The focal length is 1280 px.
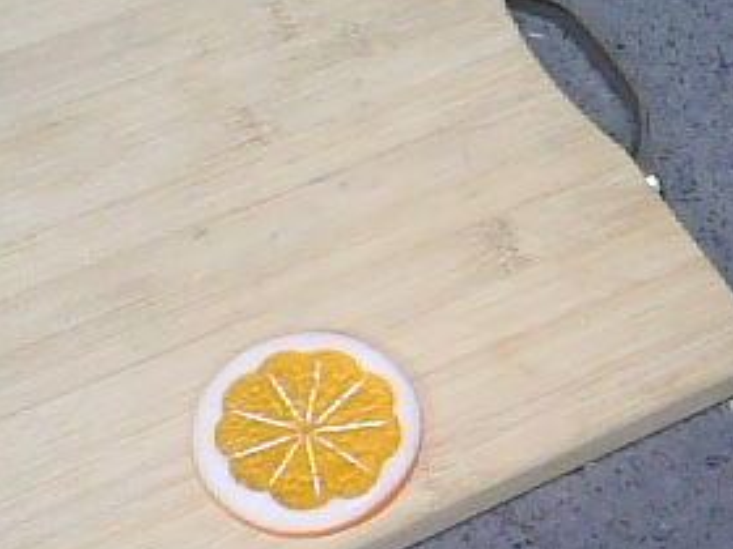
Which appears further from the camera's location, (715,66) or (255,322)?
(715,66)

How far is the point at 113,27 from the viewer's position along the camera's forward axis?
0.422m

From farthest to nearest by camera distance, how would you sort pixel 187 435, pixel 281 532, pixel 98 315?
pixel 98 315 → pixel 187 435 → pixel 281 532

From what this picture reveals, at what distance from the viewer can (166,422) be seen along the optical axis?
0.336 m

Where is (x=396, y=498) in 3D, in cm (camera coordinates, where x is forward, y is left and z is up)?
(31.9, -0.8, -5.5)

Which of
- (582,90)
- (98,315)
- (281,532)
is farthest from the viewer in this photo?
(582,90)

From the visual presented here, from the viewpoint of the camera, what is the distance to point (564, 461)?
32.7cm

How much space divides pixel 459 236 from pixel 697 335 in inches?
2.82

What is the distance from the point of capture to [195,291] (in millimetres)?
360

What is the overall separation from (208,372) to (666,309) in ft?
0.407

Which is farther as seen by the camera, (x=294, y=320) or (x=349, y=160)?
(x=349, y=160)

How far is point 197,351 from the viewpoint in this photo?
348mm

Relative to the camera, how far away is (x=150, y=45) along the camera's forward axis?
1.366 ft

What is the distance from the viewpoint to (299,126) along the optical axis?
15.43 inches

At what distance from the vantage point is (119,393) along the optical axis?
1.124 ft

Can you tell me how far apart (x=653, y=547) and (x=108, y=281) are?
0.540ft

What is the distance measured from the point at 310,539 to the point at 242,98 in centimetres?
15.0

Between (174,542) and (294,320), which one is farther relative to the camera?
(294,320)

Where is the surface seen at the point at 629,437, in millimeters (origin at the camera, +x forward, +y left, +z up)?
(334, -69, -43)

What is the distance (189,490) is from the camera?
32.5 centimetres

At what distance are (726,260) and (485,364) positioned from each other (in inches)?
3.26

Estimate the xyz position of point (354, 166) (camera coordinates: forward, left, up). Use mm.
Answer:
(381, 3, 32)

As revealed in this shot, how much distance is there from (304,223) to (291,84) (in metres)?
0.055
